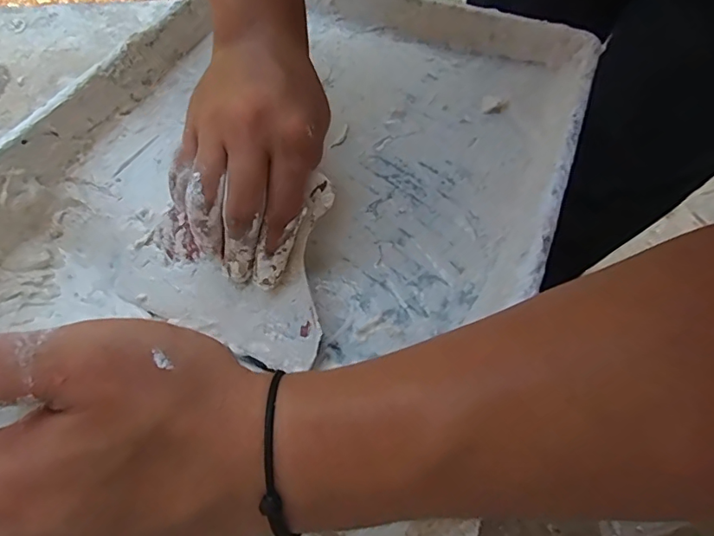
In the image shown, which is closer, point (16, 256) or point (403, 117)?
point (16, 256)

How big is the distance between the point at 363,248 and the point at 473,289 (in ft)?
0.208

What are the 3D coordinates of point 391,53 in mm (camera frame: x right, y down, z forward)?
(23, -162, 377)

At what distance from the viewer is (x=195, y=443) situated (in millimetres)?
128

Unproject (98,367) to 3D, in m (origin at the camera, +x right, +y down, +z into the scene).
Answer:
(-0.066, 0.025, 0.118)

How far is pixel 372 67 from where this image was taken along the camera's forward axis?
36.8cm

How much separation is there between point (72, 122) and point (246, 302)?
154mm

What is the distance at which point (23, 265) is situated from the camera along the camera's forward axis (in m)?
0.265

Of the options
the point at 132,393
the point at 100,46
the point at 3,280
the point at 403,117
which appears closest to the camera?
the point at 132,393

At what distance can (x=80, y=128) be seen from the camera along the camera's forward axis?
0.281 m

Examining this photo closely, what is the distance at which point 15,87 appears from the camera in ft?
1.141

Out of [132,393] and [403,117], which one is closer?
[132,393]

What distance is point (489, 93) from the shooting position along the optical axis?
353 mm

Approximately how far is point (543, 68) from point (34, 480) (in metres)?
0.380

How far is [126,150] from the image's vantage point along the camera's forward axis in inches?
11.82

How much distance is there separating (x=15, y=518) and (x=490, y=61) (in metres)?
0.380

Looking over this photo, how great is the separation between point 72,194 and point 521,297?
0.259 meters

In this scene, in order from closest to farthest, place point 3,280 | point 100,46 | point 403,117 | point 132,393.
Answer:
1. point 132,393
2. point 3,280
3. point 403,117
4. point 100,46

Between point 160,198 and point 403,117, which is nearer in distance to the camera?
point 160,198

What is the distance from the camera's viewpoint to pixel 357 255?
0.288 metres

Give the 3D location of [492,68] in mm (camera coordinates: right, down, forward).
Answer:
(94, -143, 371)

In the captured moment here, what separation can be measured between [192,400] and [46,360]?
38 mm

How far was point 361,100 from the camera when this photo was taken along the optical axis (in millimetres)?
347
